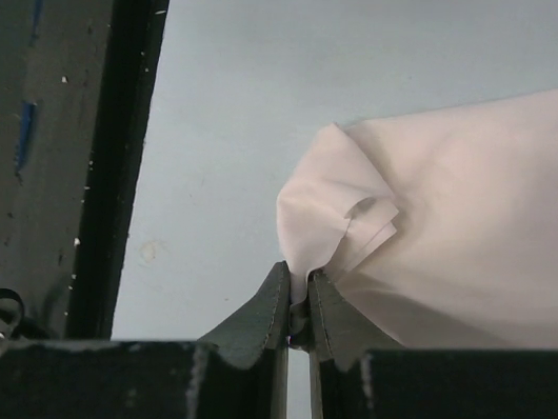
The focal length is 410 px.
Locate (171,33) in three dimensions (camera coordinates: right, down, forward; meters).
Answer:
(-0.051, -0.083, 0.200)

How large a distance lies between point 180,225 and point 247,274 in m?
0.04

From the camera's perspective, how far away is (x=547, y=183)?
0.12 m

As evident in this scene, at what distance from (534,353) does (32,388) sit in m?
0.04

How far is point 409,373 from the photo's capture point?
3.2 cm

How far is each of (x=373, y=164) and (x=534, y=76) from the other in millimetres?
56

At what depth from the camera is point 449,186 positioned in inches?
5.26

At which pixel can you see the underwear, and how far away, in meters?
[487, 213], 0.127 meters

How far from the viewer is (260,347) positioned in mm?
76

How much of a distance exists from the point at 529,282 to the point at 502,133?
48 mm

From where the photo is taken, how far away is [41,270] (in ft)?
0.83

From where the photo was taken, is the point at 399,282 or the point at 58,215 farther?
the point at 58,215

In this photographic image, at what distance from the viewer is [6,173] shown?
26.4 centimetres

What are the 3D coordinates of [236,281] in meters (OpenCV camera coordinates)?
(-0.019, 0.032, 0.184)

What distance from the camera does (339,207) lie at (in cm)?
14.0

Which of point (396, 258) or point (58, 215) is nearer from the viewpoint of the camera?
point (396, 258)

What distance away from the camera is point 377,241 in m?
0.14

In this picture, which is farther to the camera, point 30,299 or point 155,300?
point 30,299
